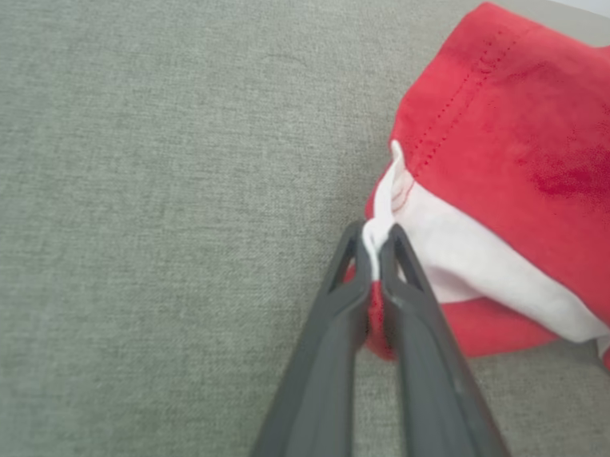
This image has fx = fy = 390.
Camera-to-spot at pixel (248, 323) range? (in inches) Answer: approximately 4.8 in
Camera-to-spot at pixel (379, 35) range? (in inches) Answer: approximately 8.7 in
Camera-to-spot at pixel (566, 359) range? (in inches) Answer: approximately 5.2 in
